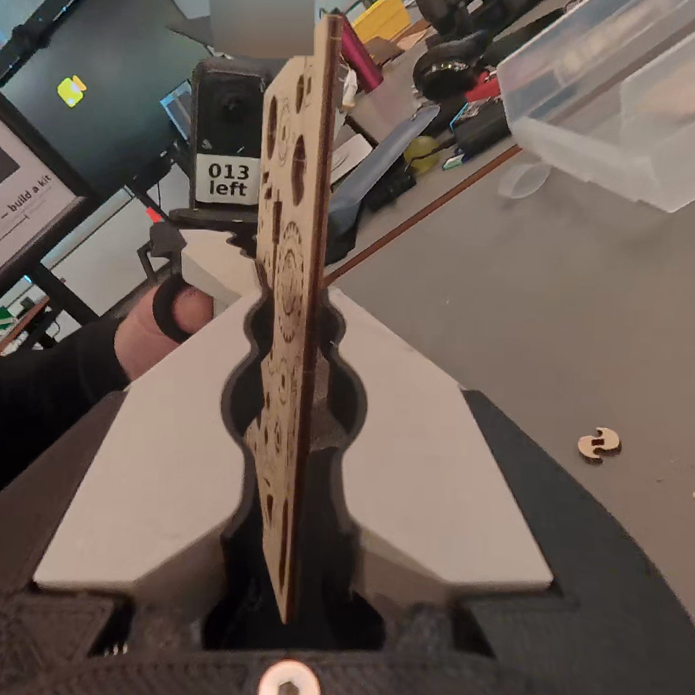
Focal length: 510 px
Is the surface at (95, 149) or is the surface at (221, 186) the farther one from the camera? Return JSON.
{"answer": "surface at (95, 149)"}
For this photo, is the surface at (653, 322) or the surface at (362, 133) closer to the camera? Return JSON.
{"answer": "surface at (653, 322)"}
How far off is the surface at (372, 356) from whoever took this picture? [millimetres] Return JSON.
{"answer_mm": 105}
